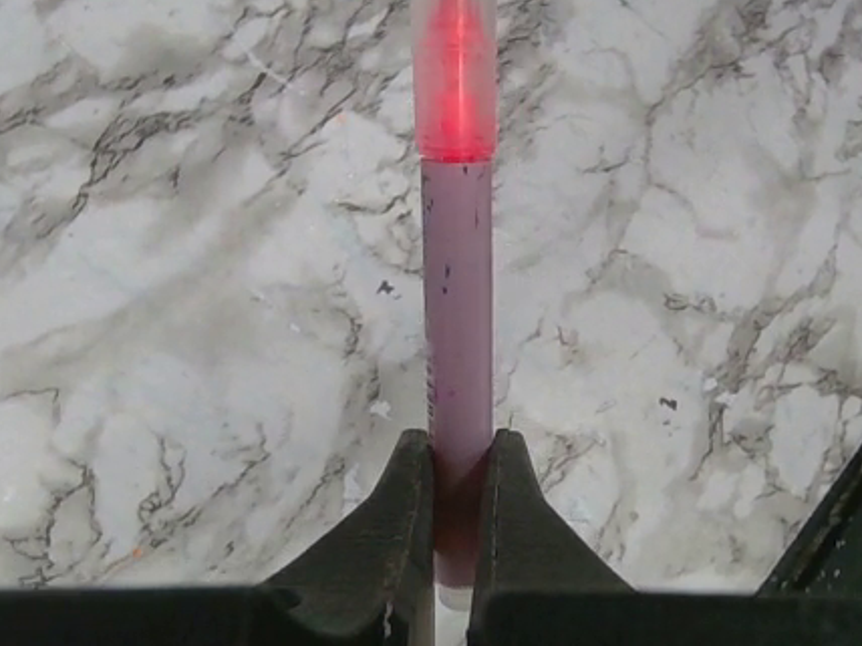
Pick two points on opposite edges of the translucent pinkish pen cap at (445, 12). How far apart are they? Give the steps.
Actual size ≈ 1.2 cm
Endpoints: (411, 12), (494, 12)
Size in pixels = 494 − 411 = 83 px
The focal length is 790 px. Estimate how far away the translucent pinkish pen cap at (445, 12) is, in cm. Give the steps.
Depth = focal length × actual size ÷ size in pixels = 790 × 1.2 ÷ 83 = 11.4 cm
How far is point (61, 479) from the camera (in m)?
0.249
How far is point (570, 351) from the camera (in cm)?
33.8
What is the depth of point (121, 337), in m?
0.264
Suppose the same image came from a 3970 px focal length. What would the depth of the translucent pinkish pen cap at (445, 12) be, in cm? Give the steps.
Depth = focal length × actual size ÷ size in pixels = 3970 × 1.2 ÷ 83 = 57.4 cm
